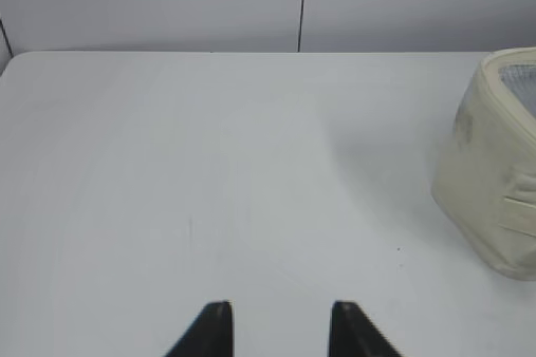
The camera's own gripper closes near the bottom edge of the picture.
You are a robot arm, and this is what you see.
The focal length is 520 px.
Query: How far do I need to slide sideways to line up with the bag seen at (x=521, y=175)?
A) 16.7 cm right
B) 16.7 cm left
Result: A)
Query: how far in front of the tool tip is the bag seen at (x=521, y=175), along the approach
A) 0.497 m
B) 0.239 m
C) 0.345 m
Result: B)
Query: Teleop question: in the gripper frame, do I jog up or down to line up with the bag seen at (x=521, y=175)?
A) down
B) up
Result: A)
